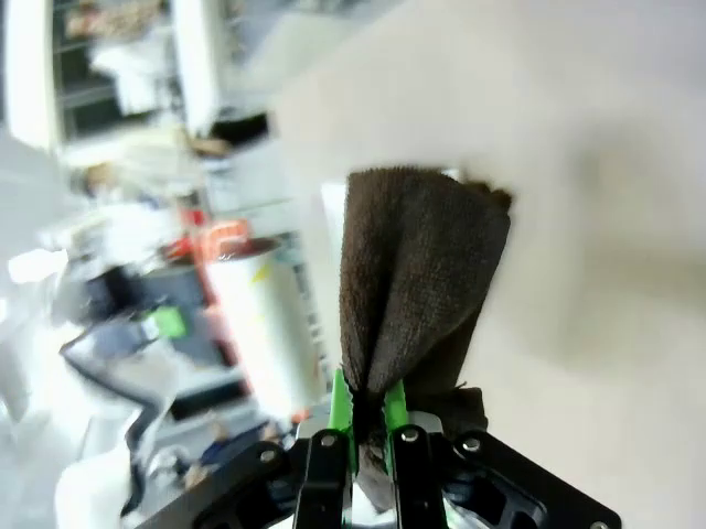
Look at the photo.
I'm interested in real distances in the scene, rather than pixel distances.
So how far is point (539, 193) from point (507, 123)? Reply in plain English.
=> The distance from point (539, 193) to point (507, 123) is 5.5 cm.
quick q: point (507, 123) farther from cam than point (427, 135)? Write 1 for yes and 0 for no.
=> 0
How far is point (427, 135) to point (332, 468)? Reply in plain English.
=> As the crow flies, point (427, 135) to point (332, 468) is 31.7 cm.
